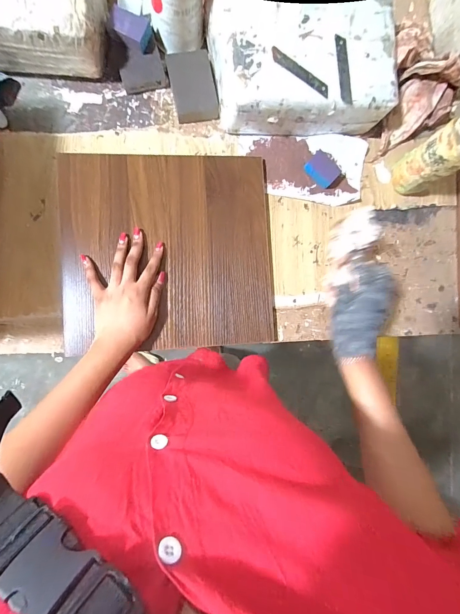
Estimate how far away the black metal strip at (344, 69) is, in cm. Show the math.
Endpoints: (340, 36), (347, 104)
Physical size ≈ 10.2 cm
Size in pixels = √((347 − 340)² + (104 − 36)²) = 68 px
Focal length ≈ 300 px
Depth = focal length × physical size / size in pixels = 300 × 10.2 / 68 = 45.0 cm
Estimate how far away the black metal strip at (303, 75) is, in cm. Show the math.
Endpoints: (271, 51), (328, 93)
Physical size ≈ 10.2 cm
Size in pixels = √((328 − 271)² + (93 − 51)²) = 71 px
Depth = focal length × physical size / size in pixels = 300 × 10.2 / 71 = 43.1 cm
